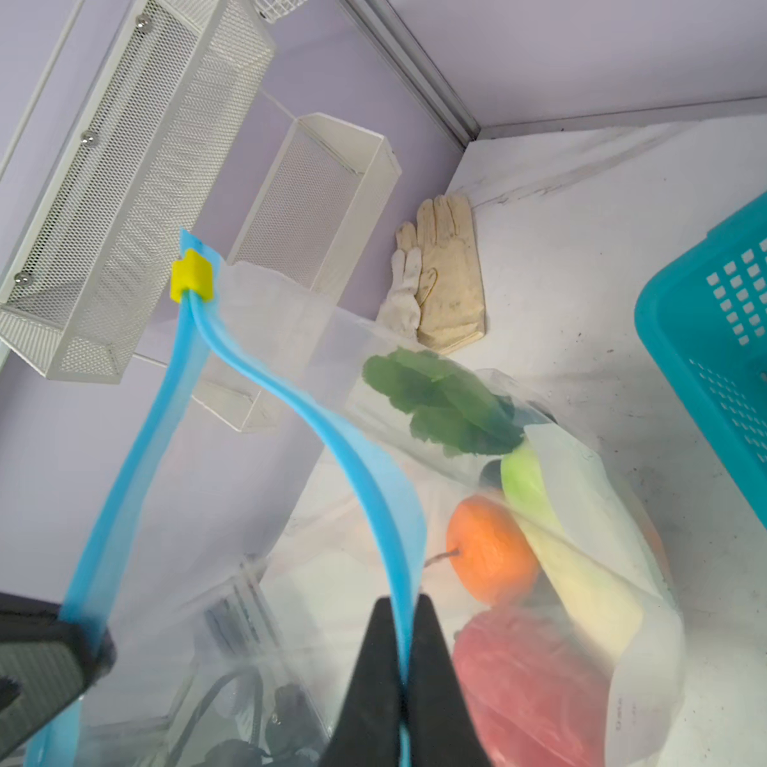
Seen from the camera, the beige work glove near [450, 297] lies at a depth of 56.1 cm.
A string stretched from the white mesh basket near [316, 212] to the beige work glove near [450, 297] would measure 20.2 cm.
